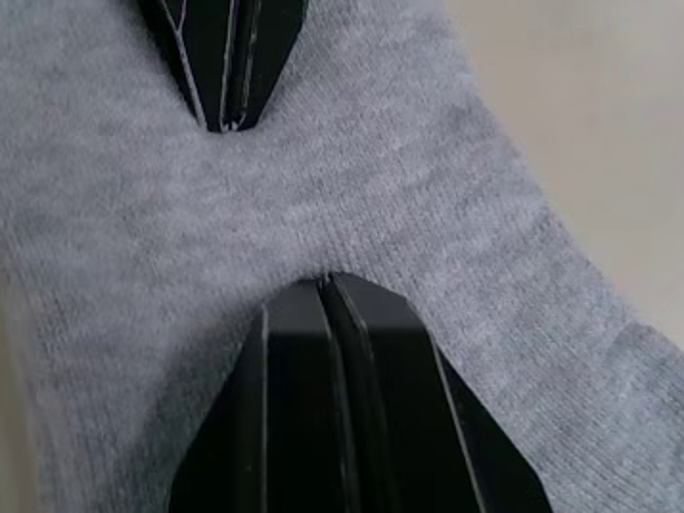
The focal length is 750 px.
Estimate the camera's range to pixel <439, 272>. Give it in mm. 103 mm
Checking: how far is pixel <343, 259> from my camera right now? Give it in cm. 9.9 cm
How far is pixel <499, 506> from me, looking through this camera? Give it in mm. 64 mm
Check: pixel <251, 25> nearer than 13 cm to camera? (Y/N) Y
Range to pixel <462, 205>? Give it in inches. 4.2 in
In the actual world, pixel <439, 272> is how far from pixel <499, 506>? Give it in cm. 4.3 cm
